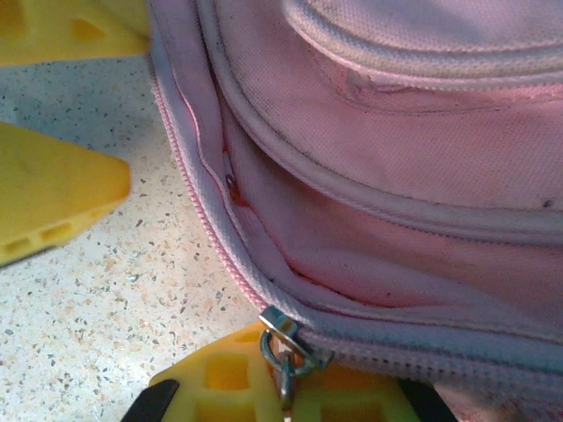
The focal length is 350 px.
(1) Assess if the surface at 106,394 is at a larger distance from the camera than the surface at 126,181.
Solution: Yes
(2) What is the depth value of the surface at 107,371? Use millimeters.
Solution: 156 mm
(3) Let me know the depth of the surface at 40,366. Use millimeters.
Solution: 161 mm
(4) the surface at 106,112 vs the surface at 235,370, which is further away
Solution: The surface at 106,112
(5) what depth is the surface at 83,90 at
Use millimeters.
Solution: 196 mm
